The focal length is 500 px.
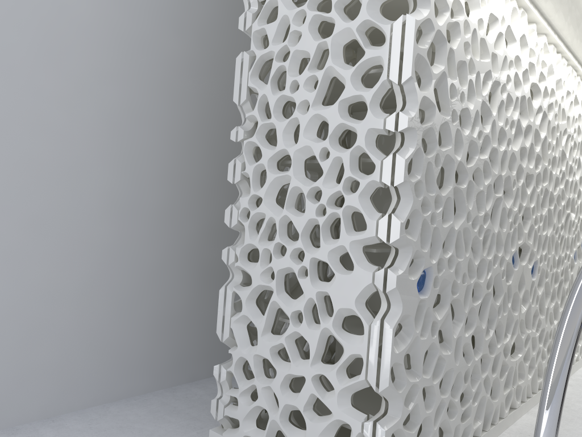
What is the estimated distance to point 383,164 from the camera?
250 cm

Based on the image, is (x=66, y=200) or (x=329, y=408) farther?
(x=66, y=200)

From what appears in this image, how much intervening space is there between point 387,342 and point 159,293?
2.27 m

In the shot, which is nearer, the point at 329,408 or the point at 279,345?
the point at 329,408

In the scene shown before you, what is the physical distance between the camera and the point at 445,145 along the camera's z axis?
2822 mm

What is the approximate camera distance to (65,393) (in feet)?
11.7

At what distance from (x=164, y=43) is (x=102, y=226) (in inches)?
60.2

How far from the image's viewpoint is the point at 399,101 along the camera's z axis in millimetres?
2534

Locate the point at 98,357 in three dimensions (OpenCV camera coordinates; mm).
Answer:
(-1423, 1028, 3728)

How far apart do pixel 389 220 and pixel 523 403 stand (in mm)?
2663

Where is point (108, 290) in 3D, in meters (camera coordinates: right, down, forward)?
(-1.36, 0.54, 3.76)

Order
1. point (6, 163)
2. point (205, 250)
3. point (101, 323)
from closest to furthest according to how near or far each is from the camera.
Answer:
point (6, 163) < point (101, 323) < point (205, 250)

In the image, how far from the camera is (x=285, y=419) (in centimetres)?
288

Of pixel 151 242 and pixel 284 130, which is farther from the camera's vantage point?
pixel 151 242

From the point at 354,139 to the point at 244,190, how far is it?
1002 millimetres

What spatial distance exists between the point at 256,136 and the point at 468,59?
1.32 meters

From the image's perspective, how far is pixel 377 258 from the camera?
3.57 m

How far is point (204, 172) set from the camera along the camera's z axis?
14.4 feet

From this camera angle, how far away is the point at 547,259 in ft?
14.7

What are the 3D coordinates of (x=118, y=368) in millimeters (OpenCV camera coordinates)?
(-1320, 1146, 3856)

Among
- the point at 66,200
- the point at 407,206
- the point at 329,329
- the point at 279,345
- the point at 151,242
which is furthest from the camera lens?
the point at 151,242

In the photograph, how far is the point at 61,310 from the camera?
350 cm

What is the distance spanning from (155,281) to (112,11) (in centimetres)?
206
